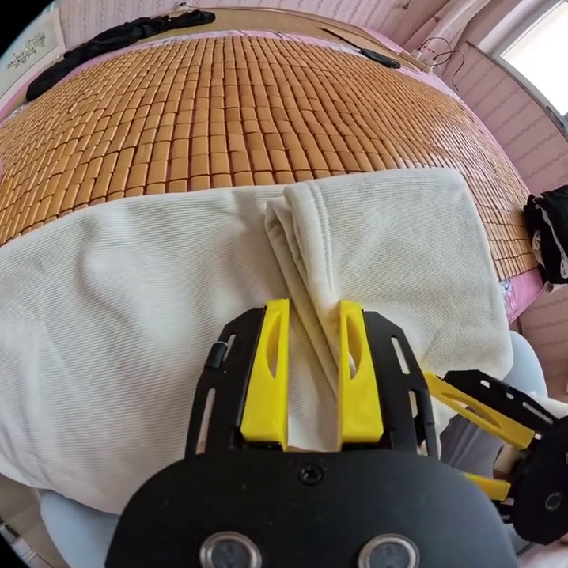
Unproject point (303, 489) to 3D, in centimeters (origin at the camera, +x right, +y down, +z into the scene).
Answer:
(0.3, 4.9, 3.9)

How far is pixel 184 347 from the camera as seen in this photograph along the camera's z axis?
5.76 inches

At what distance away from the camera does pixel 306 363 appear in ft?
0.53

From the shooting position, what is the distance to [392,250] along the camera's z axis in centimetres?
16.2

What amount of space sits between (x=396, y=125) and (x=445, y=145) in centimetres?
15.2

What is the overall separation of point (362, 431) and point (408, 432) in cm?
1.5

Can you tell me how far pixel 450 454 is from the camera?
194mm

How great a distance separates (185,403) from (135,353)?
50 mm

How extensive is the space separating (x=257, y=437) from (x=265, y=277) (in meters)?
0.13

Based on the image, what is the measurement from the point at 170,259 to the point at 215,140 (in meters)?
0.18

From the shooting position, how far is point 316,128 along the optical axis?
0.29 m

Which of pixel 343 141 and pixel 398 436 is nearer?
pixel 398 436

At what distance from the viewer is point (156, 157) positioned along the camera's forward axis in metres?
0.22

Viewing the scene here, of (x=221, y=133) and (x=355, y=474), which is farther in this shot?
(x=221, y=133)

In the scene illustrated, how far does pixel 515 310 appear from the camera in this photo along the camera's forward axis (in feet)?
0.91

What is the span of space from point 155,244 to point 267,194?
10.5cm

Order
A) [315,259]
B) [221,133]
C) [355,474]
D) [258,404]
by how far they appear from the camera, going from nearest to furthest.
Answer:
1. [355,474]
2. [258,404]
3. [315,259]
4. [221,133]

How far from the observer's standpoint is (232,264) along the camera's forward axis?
17.7 centimetres

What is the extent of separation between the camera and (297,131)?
28.0 cm

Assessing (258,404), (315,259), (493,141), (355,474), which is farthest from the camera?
(493,141)

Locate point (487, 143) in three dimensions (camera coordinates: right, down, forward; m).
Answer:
(0.743, -0.568, 0.515)

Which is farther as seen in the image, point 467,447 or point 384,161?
point 384,161

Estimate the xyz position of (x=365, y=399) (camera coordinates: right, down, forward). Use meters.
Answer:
(0.027, 0.039, 0.065)
